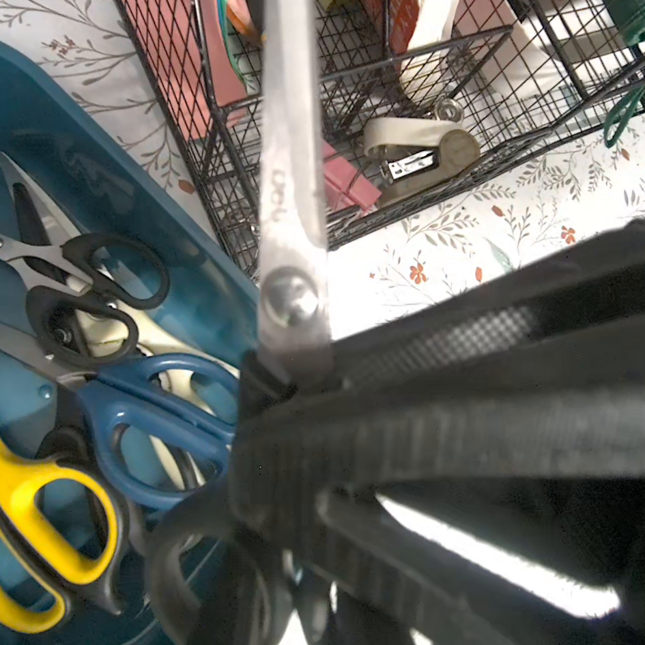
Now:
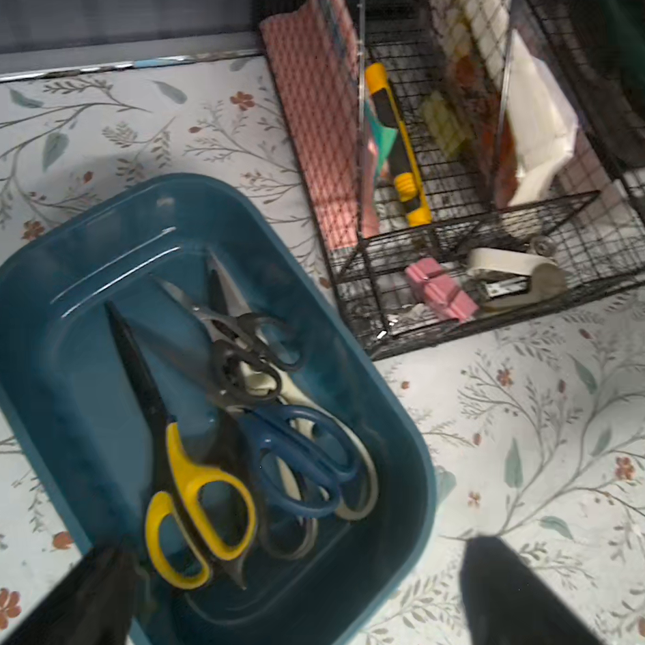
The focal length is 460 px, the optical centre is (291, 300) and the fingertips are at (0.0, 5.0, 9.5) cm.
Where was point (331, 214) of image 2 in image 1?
[181, 90]
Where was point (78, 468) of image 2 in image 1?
out of view
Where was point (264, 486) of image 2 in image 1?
[119, 477]
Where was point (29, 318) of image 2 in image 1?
out of view
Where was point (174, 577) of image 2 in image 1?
[19, 619]
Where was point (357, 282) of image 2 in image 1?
[226, 178]
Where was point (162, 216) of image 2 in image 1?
out of view
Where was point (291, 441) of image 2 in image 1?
[155, 407]
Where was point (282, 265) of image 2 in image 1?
[110, 165]
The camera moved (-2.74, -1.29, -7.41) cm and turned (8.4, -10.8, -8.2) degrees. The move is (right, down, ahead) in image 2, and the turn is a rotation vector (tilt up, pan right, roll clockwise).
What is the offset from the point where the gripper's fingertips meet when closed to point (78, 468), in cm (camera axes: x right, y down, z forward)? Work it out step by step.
In image 1: out of view, so can't triangulate
Estimated depth ≈ 25.0 cm
Right of the camera ≈ -11.6 cm
Down from the camera ≈ 8.6 cm
From the fingertips = (right, down, depth) − fingertips = (-11.6, 8.6, 25.0) − (0.0, 5.0, 9.5) = (-11.6, 3.6, 15.5) cm
Is that point where the fingertips would close? no
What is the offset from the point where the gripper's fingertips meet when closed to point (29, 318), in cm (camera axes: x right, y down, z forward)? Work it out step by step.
In image 1: out of view, so can't triangulate
Estimated depth ≈ 26.9 cm
Right of the camera = (x − centre x) × depth ÷ focal length = (29 − 291) × 26.9 ÷ 460 = -15.3 cm
Down from the camera = (y − centre y) × depth ÷ focal length = (318 − 300) × 26.9 ÷ 460 = 1.1 cm
From the fingertips = (right, down, depth) − fingertips = (-15.3, 1.1, 26.9) − (0.0, 5.0, 9.5) = (-15.3, -3.9, 17.4) cm
Is that point where the fingertips would close? no
